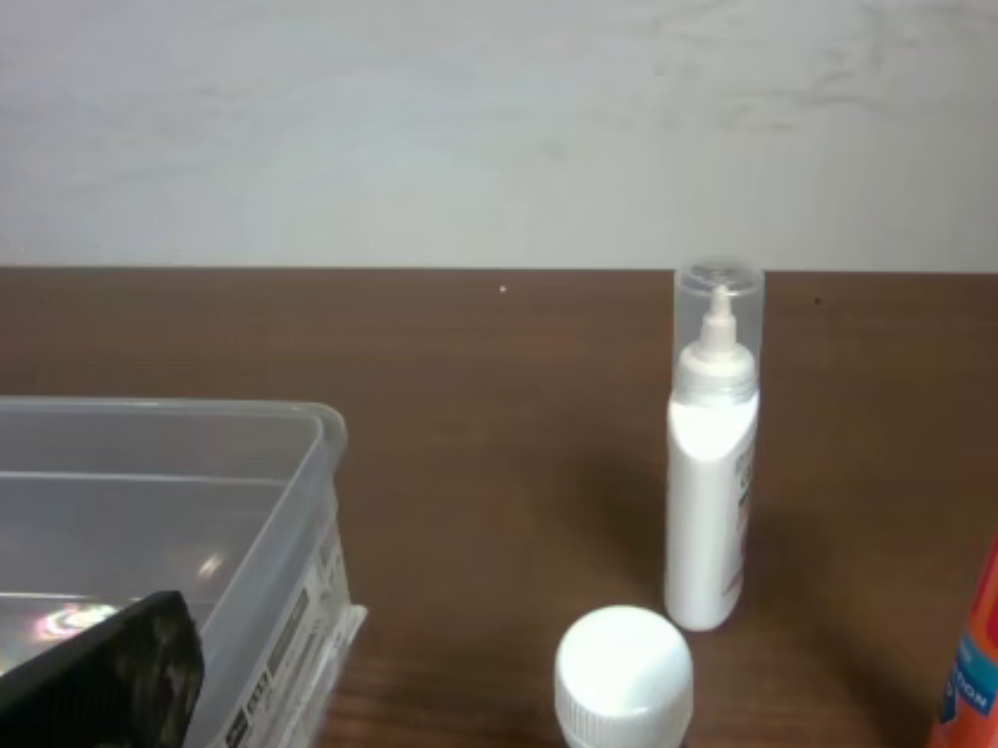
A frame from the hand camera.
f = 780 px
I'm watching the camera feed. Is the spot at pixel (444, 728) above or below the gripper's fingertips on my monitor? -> below
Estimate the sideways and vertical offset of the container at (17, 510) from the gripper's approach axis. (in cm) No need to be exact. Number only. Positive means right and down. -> [-23, 12]
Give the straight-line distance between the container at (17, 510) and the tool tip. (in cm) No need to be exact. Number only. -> 32
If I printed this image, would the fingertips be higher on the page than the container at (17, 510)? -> no
